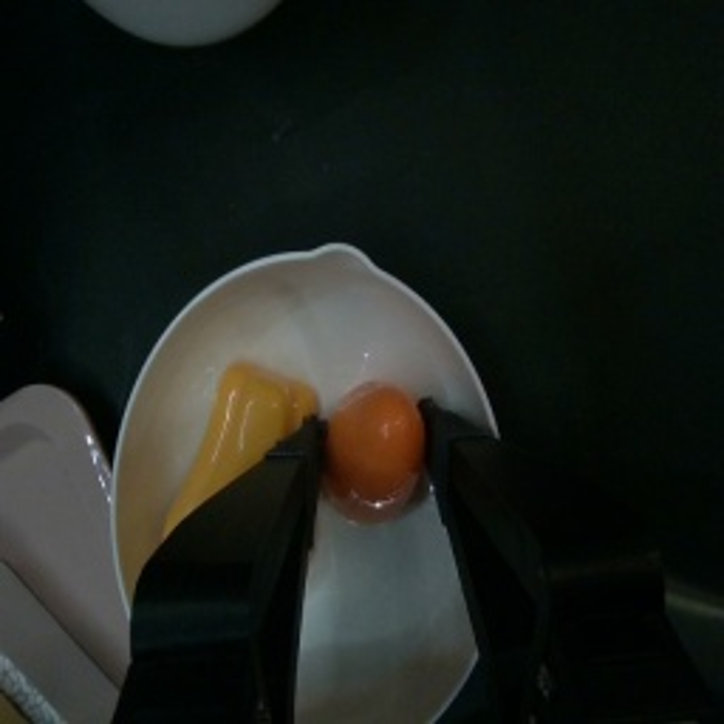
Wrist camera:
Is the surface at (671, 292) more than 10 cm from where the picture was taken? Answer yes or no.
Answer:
Yes.
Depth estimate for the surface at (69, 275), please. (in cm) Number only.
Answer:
15.7
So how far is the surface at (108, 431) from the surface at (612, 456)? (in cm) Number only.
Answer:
18.1
